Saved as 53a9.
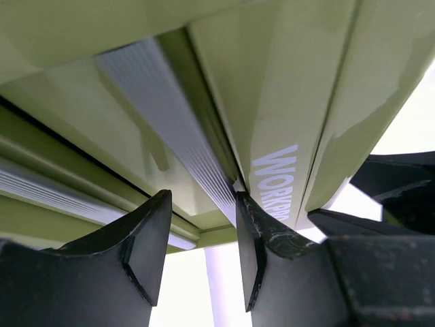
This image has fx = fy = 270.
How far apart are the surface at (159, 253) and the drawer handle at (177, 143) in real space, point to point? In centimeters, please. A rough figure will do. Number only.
5
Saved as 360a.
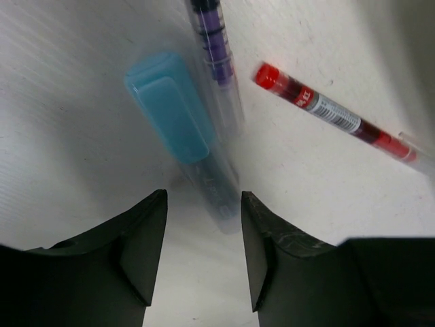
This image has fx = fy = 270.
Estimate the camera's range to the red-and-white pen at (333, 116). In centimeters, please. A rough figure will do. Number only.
12
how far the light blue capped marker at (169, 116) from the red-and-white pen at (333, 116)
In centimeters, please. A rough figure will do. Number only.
8
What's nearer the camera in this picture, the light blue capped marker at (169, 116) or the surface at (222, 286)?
light blue capped marker at (169, 116)
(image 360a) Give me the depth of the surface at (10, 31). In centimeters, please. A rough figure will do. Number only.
9
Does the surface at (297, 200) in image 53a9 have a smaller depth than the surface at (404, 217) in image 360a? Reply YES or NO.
YES.
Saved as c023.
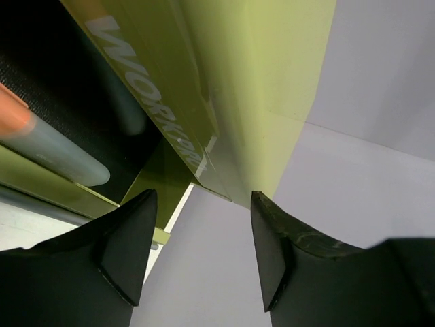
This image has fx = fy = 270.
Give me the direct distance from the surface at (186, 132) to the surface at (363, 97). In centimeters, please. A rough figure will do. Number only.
48
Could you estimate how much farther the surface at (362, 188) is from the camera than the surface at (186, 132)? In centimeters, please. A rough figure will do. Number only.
45
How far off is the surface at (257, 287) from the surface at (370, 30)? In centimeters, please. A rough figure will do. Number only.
50
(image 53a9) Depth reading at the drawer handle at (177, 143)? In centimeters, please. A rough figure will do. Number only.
8
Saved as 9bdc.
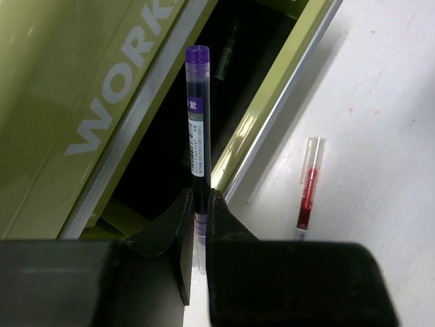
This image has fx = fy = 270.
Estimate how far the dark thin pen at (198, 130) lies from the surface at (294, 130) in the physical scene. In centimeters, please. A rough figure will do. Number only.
17
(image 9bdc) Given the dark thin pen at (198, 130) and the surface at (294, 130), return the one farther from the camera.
surface at (294, 130)
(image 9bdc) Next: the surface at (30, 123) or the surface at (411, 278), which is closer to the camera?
surface at (30, 123)
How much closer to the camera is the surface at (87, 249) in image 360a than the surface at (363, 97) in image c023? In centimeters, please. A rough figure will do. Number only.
43
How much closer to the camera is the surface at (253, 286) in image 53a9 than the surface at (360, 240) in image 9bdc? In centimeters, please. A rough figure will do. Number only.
16
